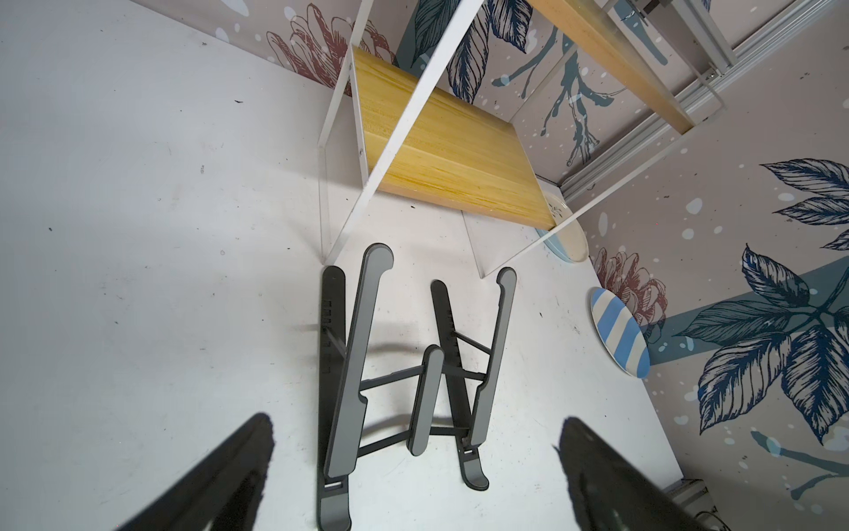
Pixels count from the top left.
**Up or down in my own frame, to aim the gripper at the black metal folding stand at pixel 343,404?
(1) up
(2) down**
2

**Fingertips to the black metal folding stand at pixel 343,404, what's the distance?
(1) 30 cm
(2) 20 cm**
2

